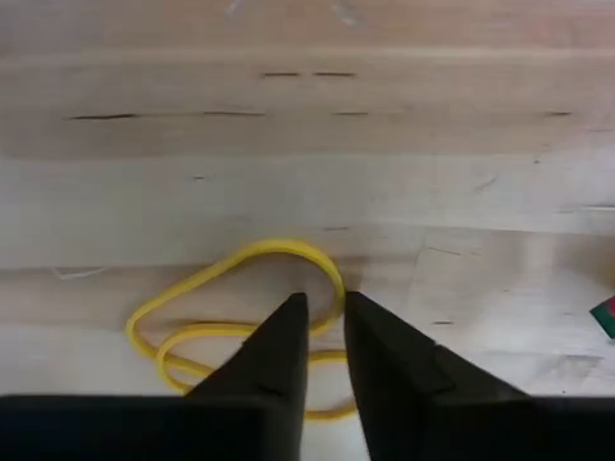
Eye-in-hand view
camera to point (x=218, y=215) distance pls
Answer in cm. Answer: ~9.3 centimetres
Estimate the camera's range to point (x=487, y=18). Answer in cm. Answer: ~6.7 centimetres
I'm wondering how far point (x=77, y=258) is from point (x=518, y=352). Answer in cm. Answer: ~12.3 centimetres
Point (x=81, y=69) closer than 10 centimetres to the lens? Answer: Yes
Say whether point (x=7, y=252) is located less than 5.2 centimetres from the camera that shot this. Answer: No
At what distance from the camera does point (x=77, y=258) appear? Answer in cm. Answer: ~10.1 centimetres
Along the viewing direction, how far away is point (x=294, y=44)? Answer in cm. Answer: ~6.9 centimetres
